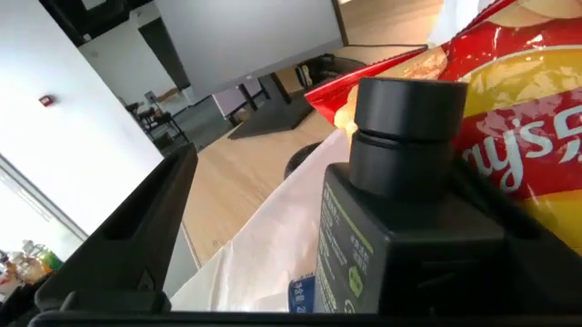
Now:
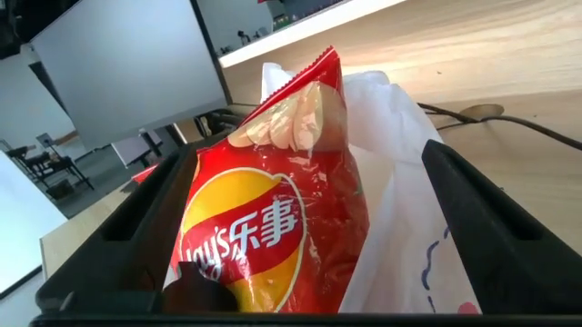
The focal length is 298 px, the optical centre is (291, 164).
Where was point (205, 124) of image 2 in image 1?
[306, 74]
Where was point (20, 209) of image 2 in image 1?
[136, 155]
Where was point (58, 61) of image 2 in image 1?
[175, 12]
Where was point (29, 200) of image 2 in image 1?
[142, 148]
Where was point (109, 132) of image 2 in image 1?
[217, 81]
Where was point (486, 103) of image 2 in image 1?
out of view
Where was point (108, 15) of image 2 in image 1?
out of view
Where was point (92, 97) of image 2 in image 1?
[203, 46]
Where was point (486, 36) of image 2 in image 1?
out of view
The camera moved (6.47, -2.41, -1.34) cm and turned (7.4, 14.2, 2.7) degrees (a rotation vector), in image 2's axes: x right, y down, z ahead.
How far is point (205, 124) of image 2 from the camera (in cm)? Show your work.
In image 1: (306, 74)
Lens distortion: small
Without the rotation = (306, 74) rotated by (-7.4, -14.2, -2.7) degrees = (229, 115)
Parallax in x = 229 - 205 = 24 px
Pixels from centre = 229 - 291 = -62 px
Depth = (focal length * move right - pixels from centre * move ahead) / parallax = (298 * 6.47 - (-62) * (-1.34)) / 24 = (1928.06 - 83.08) / 24 = 1844.98 / 24 = 76.9 cm
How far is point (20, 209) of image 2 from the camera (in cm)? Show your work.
In image 1: (136, 155)
Lens distortion: small
Without the rotation = (136, 155) rotated by (-7.4, -14.2, -2.7) degrees = (25, 206)
Parallax in x = 25 - 20 = 5 px, too small to triangulate
Depth by eye ~ 231.9 cm
